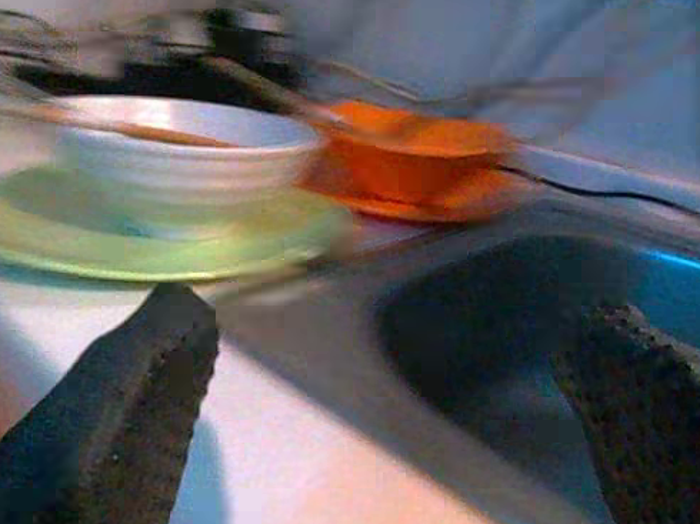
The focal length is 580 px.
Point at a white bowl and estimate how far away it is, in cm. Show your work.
Location: (173, 190)
Edges: (59, 158), (296, 179)
Size in the image = √((296 - 59)² + (179 - 158)²) = 238 px
Real size ≈ 12.8 cm
Depth = focal length · real size / size in the image = 580 · 12.8 / 238 = 31.2 cm
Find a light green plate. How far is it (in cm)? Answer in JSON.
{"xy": [36, 219], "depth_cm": 33.8}
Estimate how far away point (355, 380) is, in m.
0.245
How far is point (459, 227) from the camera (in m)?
0.457
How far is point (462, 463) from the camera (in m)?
0.204
